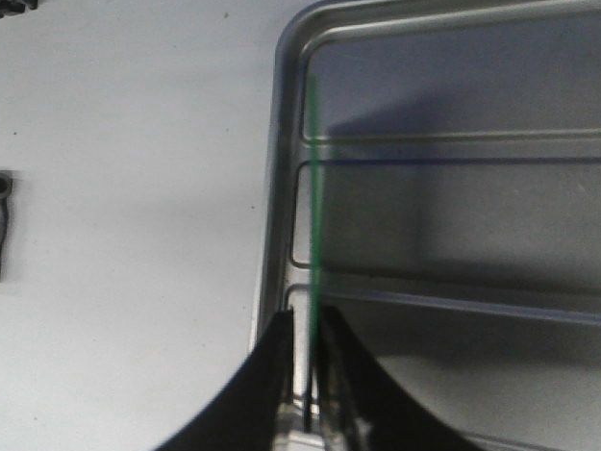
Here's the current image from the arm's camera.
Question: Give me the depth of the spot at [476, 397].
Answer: 144 millimeters.

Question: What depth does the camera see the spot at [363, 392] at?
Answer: 77 millimeters.

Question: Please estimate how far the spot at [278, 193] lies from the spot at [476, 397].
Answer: 92 millimeters.

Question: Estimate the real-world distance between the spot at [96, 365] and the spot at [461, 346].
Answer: 147 millimeters.

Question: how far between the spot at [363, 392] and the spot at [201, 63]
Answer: 163 millimeters.

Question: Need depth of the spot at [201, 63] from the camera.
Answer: 199 millimeters.

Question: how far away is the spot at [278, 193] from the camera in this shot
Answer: 174 millimeters.

